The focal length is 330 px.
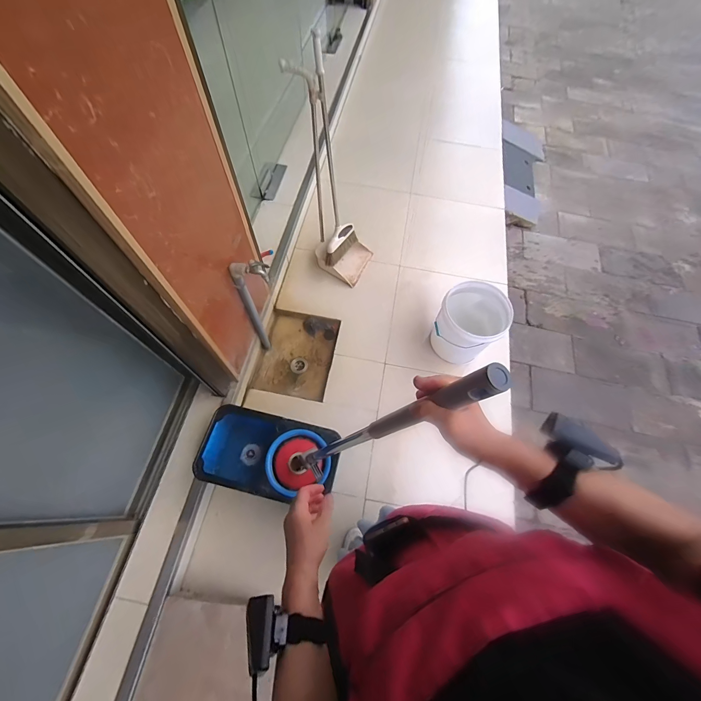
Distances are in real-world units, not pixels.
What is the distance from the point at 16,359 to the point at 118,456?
66.1 centimetres

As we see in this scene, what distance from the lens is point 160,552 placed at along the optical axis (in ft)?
3.485

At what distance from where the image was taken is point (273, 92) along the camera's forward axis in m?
1.990

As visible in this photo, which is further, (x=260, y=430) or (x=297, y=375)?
(x=297, y=375)

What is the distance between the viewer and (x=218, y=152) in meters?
0.885

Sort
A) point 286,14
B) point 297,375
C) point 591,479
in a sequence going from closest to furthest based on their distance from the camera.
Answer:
point 591,479
point 297,375
point 286,14

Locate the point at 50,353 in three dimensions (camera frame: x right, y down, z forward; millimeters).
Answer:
(-1496, 14, 1631)

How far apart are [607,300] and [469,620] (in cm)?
208.3

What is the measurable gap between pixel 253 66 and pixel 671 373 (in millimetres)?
2772

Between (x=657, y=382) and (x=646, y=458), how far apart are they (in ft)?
1.372

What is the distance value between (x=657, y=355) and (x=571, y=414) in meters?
0.531

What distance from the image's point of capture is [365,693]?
0.814 feet

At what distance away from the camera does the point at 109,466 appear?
1.707 m

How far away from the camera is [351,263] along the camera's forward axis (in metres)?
1.721

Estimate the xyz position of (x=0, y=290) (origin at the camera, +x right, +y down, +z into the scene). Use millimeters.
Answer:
(-1596, -275, 1489)

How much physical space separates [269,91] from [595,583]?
2566 millimetres

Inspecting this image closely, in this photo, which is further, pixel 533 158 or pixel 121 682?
pixel 533 158

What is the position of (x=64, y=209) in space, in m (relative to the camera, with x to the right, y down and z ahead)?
(-0.471, -0.232, 0.538)

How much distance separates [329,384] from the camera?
1.465 m

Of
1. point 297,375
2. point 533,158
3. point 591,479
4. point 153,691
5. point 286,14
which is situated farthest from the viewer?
point 533,158

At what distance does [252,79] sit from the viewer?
6.379ft

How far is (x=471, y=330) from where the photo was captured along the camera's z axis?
4.776 ft

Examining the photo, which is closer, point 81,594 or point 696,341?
point 81,594
